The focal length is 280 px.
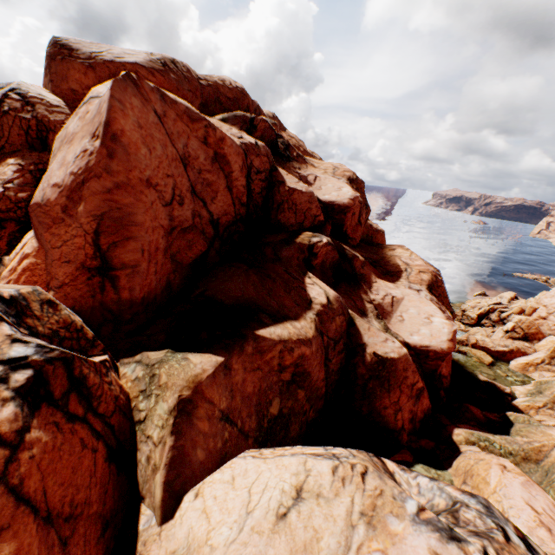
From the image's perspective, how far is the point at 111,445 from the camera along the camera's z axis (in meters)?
7.40

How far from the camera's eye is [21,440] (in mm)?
5141

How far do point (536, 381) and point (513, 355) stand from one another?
783 cm

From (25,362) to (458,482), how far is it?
68.8 feet

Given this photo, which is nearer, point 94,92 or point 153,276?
point 153,276

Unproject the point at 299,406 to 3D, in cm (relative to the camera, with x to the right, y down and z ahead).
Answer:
(118, 686, 1478)

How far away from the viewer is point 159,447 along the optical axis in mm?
7598

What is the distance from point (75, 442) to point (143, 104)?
1530 cm

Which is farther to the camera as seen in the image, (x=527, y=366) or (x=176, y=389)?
(x=527, y=366)

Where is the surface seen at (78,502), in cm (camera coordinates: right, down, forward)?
(-418, 473, 583)

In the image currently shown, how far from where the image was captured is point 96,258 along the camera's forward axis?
12.0 metres

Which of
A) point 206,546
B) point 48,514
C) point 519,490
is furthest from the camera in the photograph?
point 519,490

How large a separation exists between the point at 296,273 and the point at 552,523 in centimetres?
1750

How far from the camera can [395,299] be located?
24391 millimetres

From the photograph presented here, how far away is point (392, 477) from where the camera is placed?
845cm

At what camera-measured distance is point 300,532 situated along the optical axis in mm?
5469

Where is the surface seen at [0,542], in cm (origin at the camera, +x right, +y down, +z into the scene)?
(-416, 398, 417)

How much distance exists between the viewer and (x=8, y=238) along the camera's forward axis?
17.3 m

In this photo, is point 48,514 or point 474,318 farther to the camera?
point 474,318

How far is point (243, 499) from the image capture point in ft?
21.0

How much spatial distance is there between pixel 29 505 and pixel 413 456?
19827 mm

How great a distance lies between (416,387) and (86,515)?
1940 cm

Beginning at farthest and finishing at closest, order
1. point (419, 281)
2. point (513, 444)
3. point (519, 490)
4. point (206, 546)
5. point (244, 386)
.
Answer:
point (419, 281), point (513, 444), point (519, 490), point (244, 386), point (206, 546)
